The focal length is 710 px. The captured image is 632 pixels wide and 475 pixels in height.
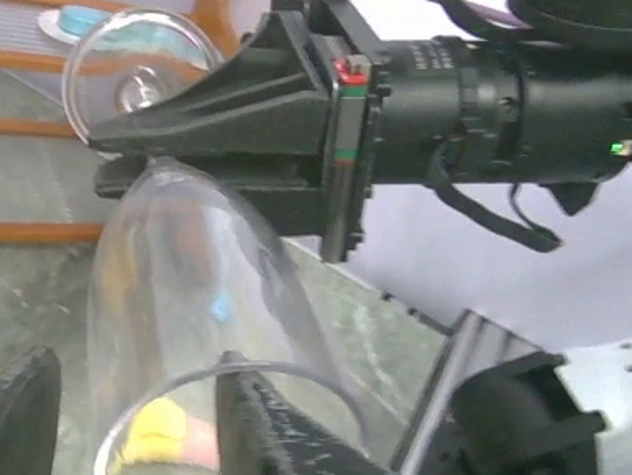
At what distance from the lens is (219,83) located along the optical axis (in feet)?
0.906

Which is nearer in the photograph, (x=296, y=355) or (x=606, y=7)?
(x=296, y=355)

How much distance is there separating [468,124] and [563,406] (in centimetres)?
23.6

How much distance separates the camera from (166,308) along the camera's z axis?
15.0 cm

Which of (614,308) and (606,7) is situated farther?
(614,308)

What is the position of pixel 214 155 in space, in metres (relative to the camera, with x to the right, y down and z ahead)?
(-0.036, -0.028, 0.245)

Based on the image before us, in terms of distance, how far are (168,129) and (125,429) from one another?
126 mm

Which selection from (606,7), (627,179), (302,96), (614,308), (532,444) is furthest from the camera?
(614,308)

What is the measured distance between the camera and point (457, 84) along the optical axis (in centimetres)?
27.9

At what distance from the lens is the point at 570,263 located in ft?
2.410

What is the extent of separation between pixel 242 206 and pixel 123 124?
0.231ft

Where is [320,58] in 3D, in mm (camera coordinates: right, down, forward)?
(0, -62, 255)

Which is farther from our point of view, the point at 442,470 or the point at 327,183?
the point at 442,470

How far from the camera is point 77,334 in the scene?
1.729 ft

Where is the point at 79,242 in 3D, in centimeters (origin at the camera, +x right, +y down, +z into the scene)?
(-20.9, 0.3, 60.5)

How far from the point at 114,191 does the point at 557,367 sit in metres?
0.325

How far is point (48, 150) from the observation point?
70.0 cm

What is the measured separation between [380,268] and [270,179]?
556 mm

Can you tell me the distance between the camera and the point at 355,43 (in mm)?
259

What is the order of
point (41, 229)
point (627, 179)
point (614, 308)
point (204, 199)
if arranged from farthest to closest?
1. point (614, 308)
2. point (627, 179)
3. point (41, 229)
4. point (204, 199)

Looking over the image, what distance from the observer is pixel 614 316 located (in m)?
0.743

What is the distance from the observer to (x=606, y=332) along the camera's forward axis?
75.2 centimetres

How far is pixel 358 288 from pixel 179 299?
59.6cm
